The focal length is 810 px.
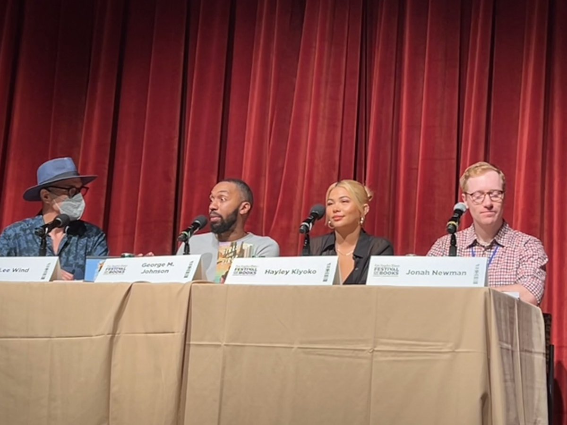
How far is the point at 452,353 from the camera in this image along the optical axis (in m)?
2.15

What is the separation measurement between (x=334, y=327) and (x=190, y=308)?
460 millimetres

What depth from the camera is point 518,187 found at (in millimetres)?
3836

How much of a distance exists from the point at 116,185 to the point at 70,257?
3.21 ft

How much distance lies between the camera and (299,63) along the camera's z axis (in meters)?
4.36

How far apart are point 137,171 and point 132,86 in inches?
20.9

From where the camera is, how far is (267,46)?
448 cm

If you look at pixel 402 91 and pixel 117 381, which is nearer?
pixel 117 381

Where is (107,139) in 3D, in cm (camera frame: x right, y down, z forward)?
(-105, -44, 484)

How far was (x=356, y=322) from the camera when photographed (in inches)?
89.4

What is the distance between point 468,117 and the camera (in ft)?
13.1

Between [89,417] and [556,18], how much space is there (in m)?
2.89

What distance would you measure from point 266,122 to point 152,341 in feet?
7.22

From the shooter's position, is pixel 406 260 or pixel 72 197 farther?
pixel 72 197

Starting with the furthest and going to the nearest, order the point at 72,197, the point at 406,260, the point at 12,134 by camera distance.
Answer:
the point at 12,134, the point at 72,197, the point at 406,260

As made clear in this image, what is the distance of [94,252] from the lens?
3.94 metres

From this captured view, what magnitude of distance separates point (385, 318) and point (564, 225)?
1838mm

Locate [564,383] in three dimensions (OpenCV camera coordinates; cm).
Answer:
(126, 76, 362)

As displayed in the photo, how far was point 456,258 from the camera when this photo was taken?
2.28m

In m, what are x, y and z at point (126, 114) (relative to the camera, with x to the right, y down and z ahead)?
(-0.94, -0.59, 4.85)

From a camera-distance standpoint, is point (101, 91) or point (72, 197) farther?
point (101, 91)

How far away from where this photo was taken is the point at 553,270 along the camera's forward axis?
3736mm

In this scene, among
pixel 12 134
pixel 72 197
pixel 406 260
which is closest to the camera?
pixel 406 260
